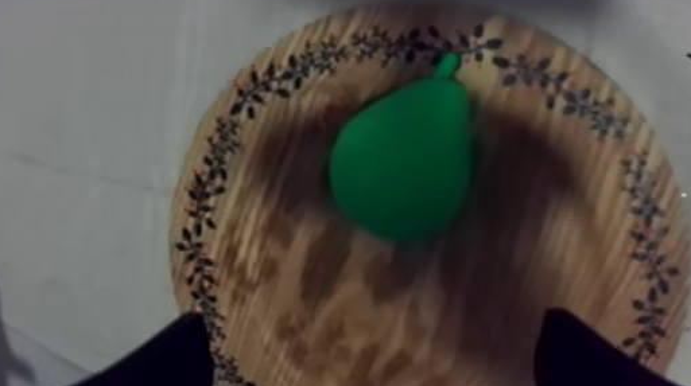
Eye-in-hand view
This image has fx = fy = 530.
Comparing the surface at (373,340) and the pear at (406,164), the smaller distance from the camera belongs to the pear at (406,164).
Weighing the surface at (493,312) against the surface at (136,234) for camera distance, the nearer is the surface at (493,312).
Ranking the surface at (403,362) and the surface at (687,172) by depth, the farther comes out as the surface at (403,362).
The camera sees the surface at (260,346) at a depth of 323 millimetres.
